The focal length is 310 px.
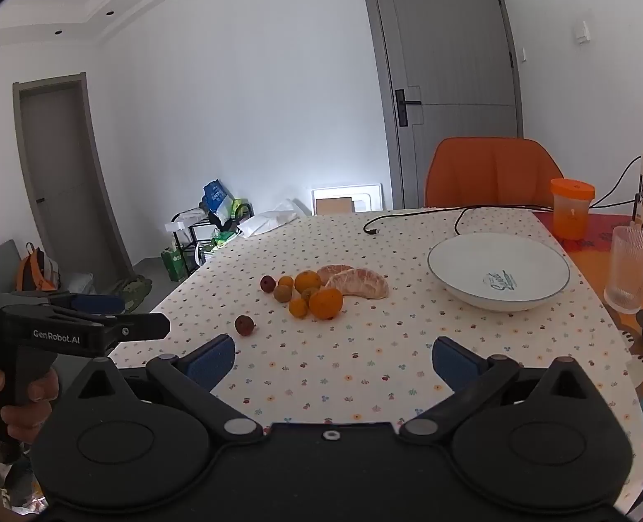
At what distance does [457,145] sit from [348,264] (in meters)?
0.622

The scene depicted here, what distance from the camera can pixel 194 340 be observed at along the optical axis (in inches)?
15.43

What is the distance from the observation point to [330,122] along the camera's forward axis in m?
1.836

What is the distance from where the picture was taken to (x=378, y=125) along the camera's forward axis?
5.824 ft

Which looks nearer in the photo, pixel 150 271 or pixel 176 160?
pixel 176 160

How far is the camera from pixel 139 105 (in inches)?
79.73

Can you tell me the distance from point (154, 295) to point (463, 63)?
2745 millimetres

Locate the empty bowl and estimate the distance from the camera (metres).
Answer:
(498,270), 0.410 metres

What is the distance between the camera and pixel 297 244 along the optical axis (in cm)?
64.6

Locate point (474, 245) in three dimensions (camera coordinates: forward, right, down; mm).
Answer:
(454, 245, -25)

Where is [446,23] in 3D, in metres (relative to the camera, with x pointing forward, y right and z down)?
(1.347, 0.740, -1.453)

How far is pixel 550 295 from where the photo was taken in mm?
280

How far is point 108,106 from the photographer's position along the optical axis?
6.805ft

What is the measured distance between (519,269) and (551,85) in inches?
52.79

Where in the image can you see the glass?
[630,274]

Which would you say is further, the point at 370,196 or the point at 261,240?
the point at 370,196

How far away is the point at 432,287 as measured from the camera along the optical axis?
0.415 metres

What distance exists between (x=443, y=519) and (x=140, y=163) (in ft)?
9.521

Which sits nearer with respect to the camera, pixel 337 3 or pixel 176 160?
pixel 337 3
